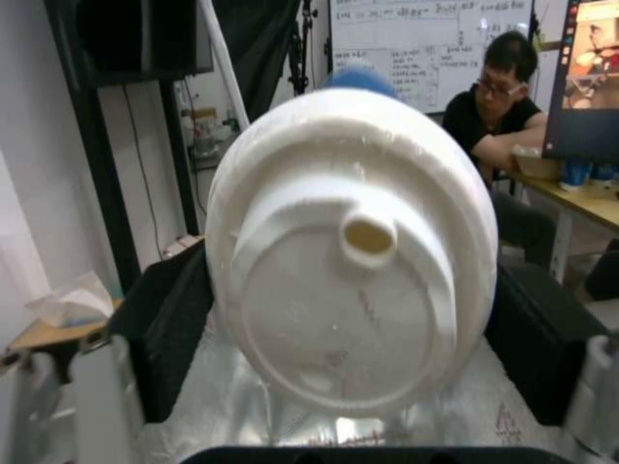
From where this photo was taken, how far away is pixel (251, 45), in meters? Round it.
About 1.12 m.
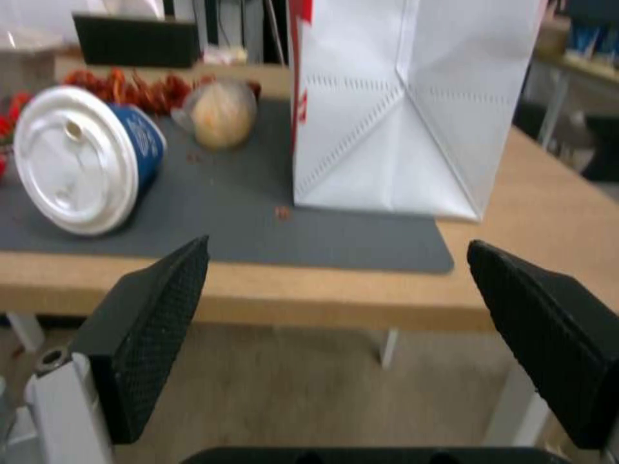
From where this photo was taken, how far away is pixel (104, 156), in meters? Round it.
About 0.25 m.
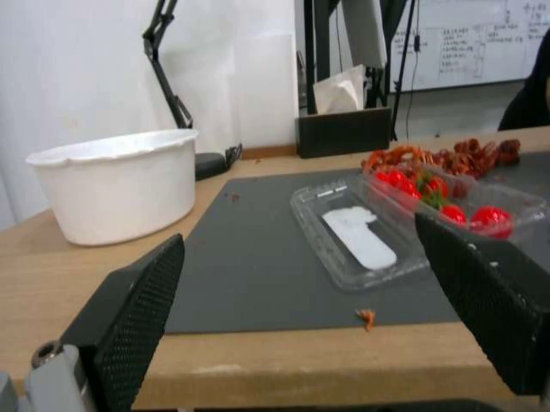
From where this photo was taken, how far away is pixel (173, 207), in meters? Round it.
About 0.39 m.
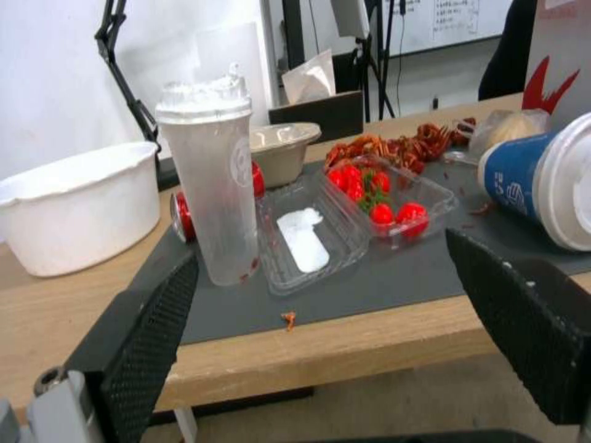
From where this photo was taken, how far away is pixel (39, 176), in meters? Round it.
About 0.47 m.
